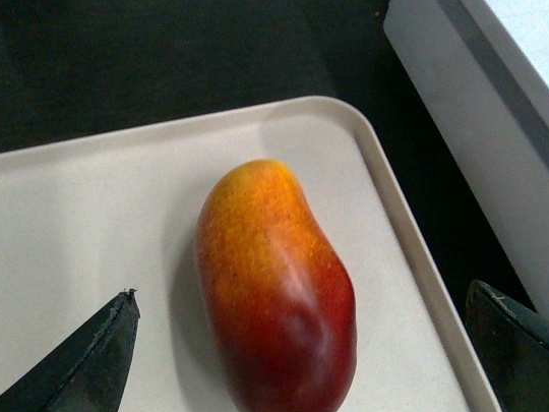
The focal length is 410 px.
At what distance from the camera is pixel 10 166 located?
23.7 cm

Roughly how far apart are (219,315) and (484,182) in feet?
0.451

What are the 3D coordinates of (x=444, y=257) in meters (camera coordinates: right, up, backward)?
(0.090, -0.027, -0.217)

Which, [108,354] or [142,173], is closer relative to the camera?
[108,354]

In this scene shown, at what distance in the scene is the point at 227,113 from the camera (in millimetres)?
251

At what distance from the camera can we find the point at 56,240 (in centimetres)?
22.0

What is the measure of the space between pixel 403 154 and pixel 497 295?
168 mm

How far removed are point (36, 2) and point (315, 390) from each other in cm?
34.5

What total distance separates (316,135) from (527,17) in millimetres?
118

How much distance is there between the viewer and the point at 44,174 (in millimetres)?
238

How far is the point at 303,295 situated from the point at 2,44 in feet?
0.959

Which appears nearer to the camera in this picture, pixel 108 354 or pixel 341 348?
pixel 108 354

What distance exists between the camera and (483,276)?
0.212 m

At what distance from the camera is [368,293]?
0.684 ft

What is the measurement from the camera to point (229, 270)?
0.158 meters

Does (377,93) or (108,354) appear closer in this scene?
(108,354)

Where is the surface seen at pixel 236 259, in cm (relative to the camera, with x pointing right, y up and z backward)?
(-1.5, -2.1, -15.9)

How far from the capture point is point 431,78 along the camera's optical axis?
0.219 m

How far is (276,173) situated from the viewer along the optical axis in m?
0.186

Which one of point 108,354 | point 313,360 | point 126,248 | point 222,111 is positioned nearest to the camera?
point 108,354

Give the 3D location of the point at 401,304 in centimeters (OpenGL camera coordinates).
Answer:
(6.3, -5.0, -20.6)

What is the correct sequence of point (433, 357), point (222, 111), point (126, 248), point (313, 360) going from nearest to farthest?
point (313, 360)
point (433, 357)
point (126, 248)
point (222, 111)

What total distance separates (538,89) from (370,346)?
13.2cm
